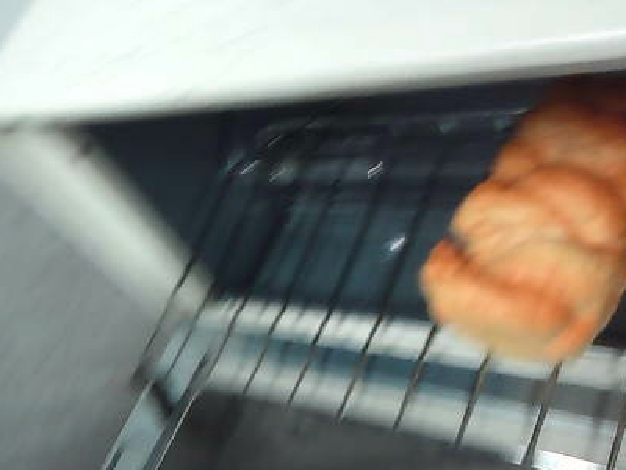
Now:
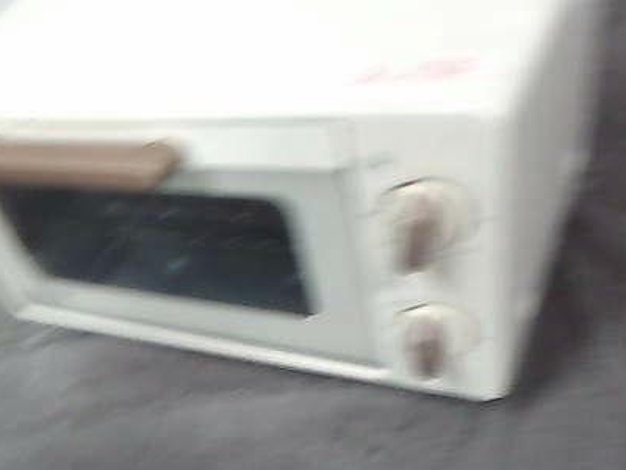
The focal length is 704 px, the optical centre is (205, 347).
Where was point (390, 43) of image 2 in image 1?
out of view
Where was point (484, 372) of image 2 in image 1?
out of view
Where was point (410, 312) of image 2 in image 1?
out of view
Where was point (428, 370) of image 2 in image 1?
out of view
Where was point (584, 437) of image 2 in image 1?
out of view
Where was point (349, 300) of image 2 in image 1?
out of view
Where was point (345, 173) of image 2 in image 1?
out of view
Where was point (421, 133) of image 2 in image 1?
out of view
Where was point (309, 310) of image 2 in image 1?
out of view
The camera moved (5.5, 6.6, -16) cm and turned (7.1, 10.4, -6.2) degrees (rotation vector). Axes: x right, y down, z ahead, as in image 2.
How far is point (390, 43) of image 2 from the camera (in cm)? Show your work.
Match in image 1: out of view, so can't triangulate
Estimated depth ≈ 30.3 cm
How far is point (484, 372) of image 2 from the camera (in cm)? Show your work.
Match in image 1: out of view, so can't triangulate
Estimated depth ≈ 36.3 cm
